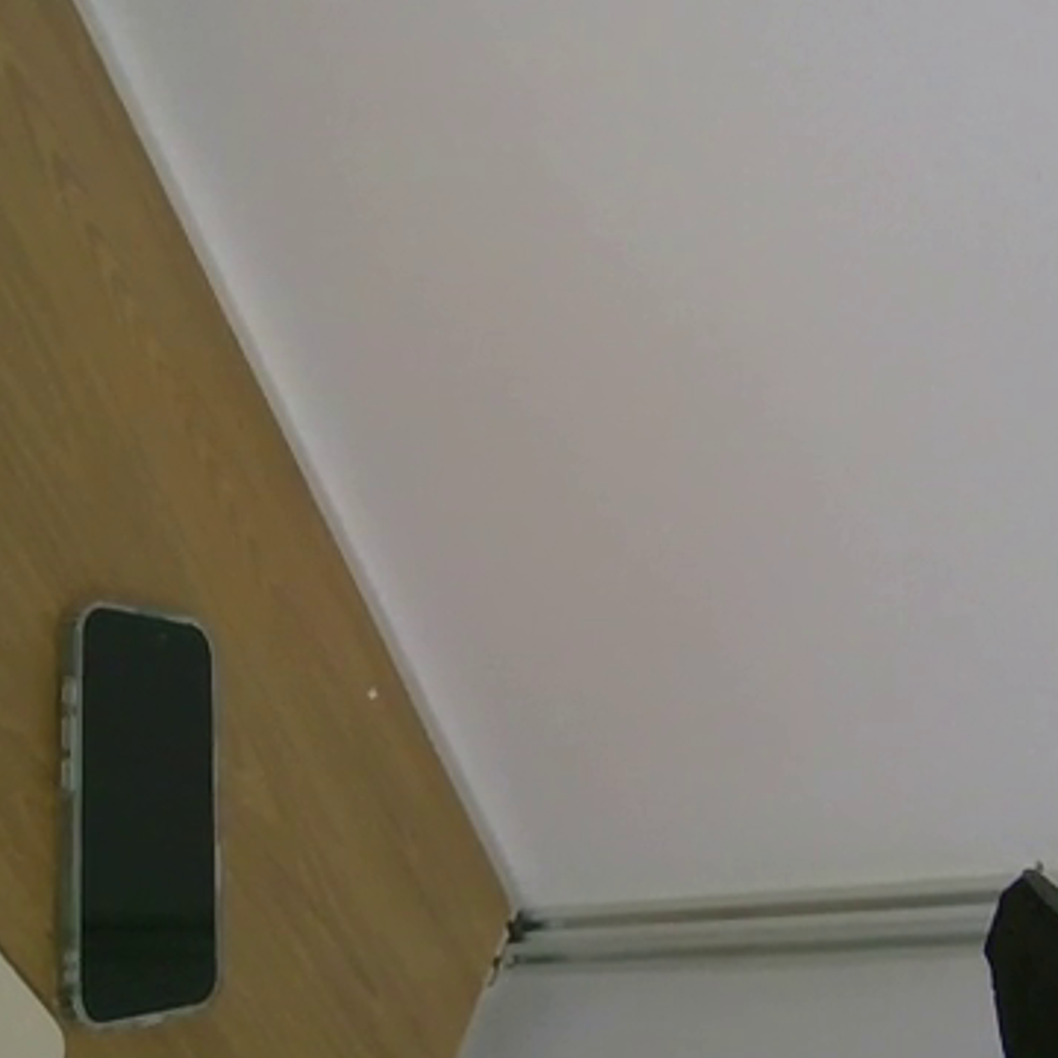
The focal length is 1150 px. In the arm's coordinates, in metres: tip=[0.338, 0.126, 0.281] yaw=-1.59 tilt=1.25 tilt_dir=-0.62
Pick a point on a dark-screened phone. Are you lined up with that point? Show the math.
Dark-screened phone: at (142, 806)
Going straight down, the gripper lands: left of the image
Error right in the image ≈ 0.221 m
Error up in the image ≈ 0.088 m
Image right, in the arm's axes = (cos(yaw), sin(yaw)) = (cos(-1.59), sin(-1.59)) = (-0.019, -1.000)
Image up, in the arm's axes = (-sin(yaw), cos(yaw)) = (1.000, -0.019)
Move = error right × image right + error up × image up = 0.221 × (-0.019, -1.000) + 0.088 × (1.000, -0.019) = (0.084, -0.223) m
New position = tip + move = (0.338, 0.126) + (0.084, -0.223) = (0.422, -0.097) m
Length of the move = √(0.084² + (-0.223)²) = 0.238 m
Lined up (within 0.02 m)? 0.238 ≥ 0.02, so no
